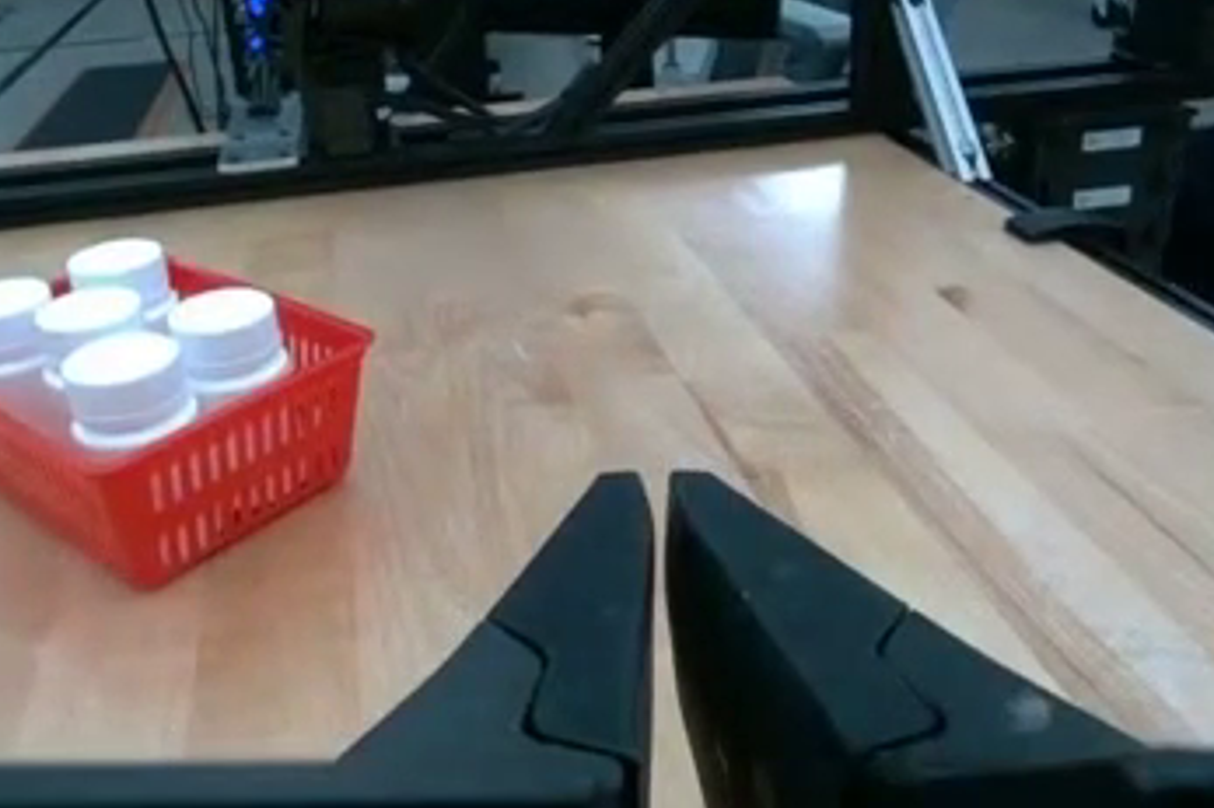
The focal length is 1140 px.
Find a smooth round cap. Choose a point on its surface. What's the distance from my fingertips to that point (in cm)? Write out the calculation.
Where the fingertips would meet: pixel (646, 507), depth ≈ 11.0 cm
Smooth round cap: pixel (124, 372), depth ≈ 35.5 cm
Forward = object depth - fingertip depth = 35.5 - 11.0 = 24.5 cm
Right of the fingertips ≈ -14.1 cm
Down from the fingertips ≈ 0.1 cm
Straight-line distance = sqrt(forward^2 + right^2 + down^2) = sqrt(24.5^2 + (-14.1)^2 + 0.1^2) = 28.3 cm
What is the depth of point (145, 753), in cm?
30.5
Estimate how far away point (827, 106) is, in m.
0.775
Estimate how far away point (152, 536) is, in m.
0.358
